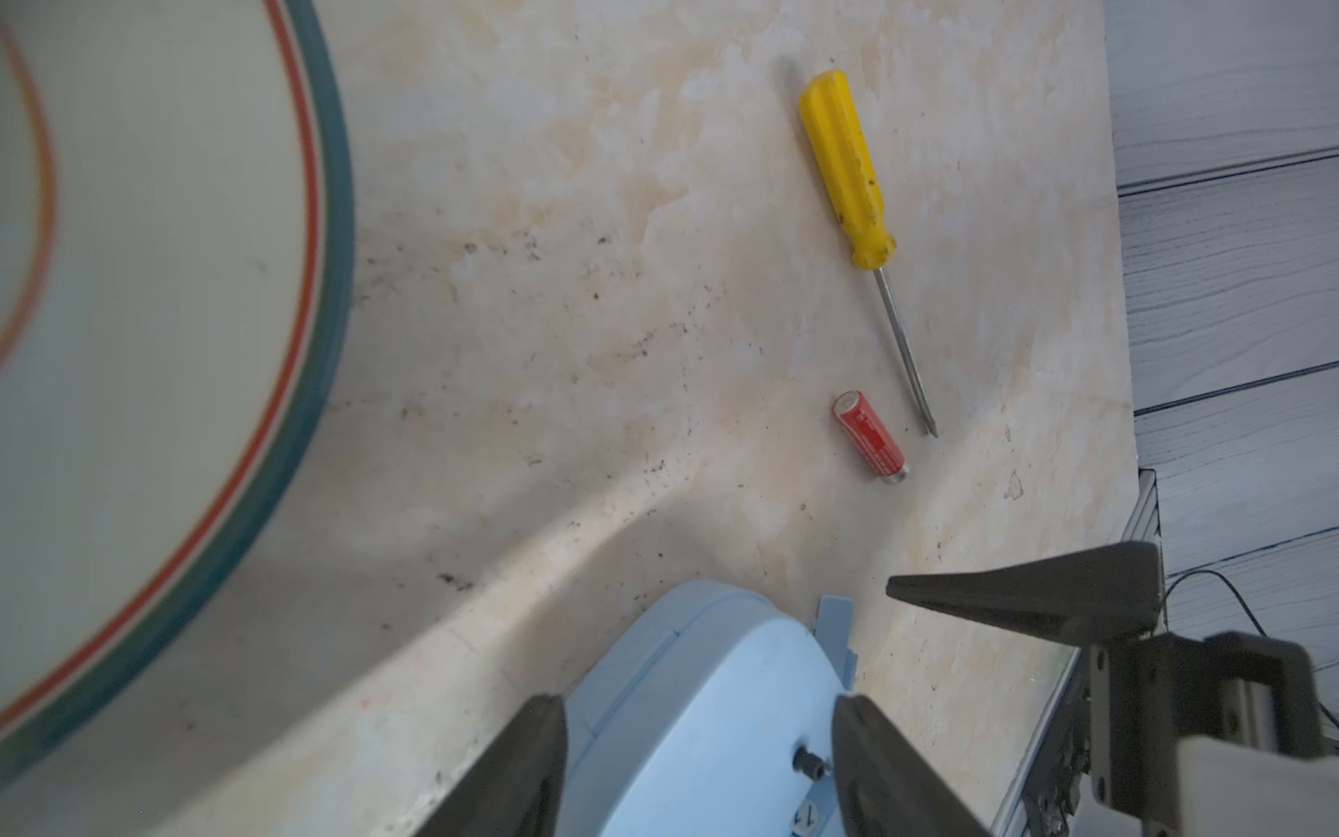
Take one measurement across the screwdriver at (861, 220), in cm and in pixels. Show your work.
True span ≈ 14.5 cm
Edges: (817, 76), (920, 412)
Span in pixels = sqrt((920 - 817)^2 + (412 - 76)^2) = 351 px
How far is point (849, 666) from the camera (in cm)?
19.5
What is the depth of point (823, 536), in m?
0.194
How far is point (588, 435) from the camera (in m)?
0.131
